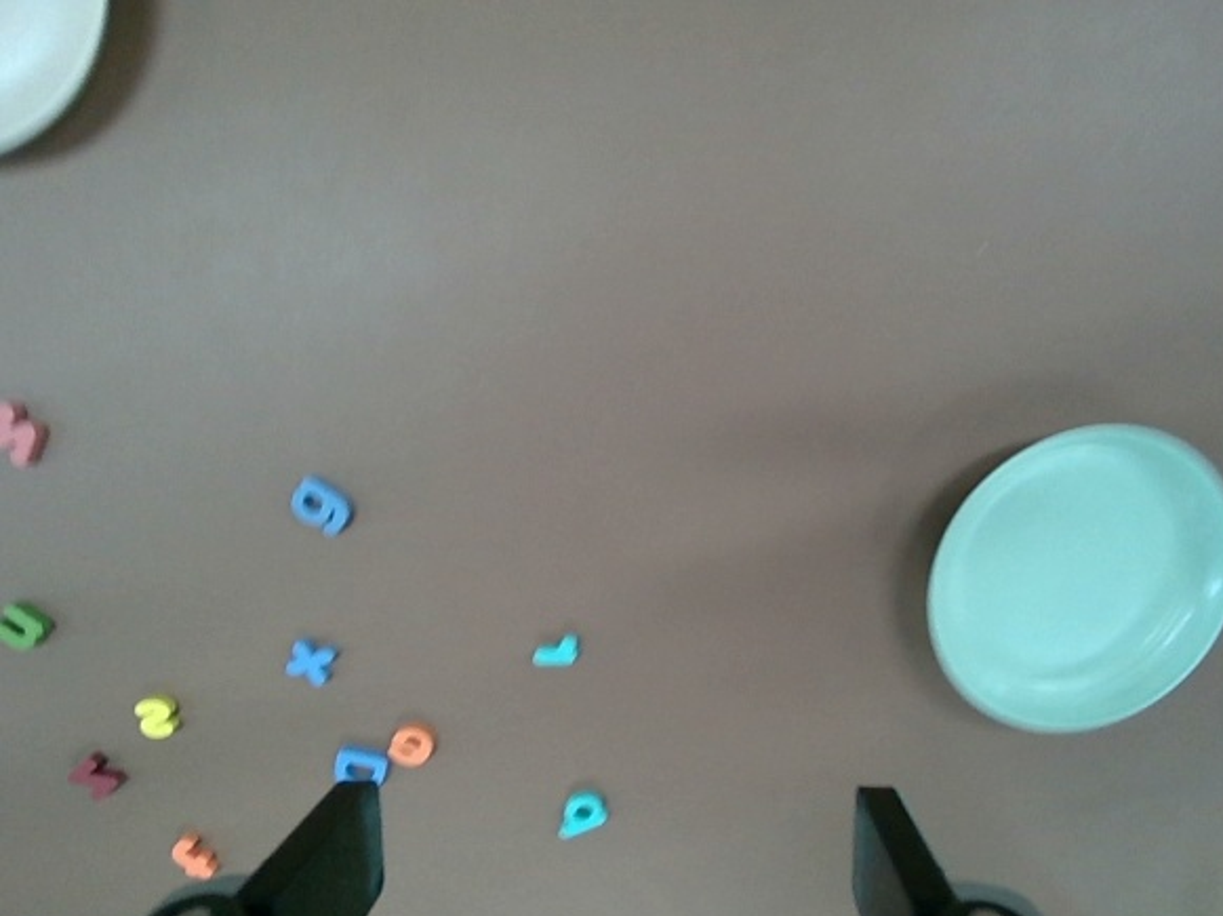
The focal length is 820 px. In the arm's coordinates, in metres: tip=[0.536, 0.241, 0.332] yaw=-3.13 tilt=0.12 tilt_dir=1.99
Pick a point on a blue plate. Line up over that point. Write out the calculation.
Blue plate: at (1087, 567)
Going straight down, the gripper lands at: (629, 486)
Offset right in the picture ~ 0.291 m
Offset up in the picture ~ -0.059 m
Picture right, in the arm's axes = (cos(yaw), sin(yaw)) = (cos(-3.13), sin(-3.13)) = (-1.000, -0.012)
Picture up, in the arm's axes = (-sin(yaw), cos(yaw)) = (0.012, -1.000)
Move = offset right * picture right + offset up * picture up = 0.291 * (-1.000, -0.012) + (-0.059) * (0.012, -1.000) = (-0.292, 0.056) m
New position = tip + move = (0.536, 0.241) + (-0.292, 0.056) = (0.244, 0.297) m
Length of the move = sqrt((-0.292)**2 + 0.056**2) = 0.297 m
Lined up before moving (within 0.02 m)? 0.297 >= 0.02, so no
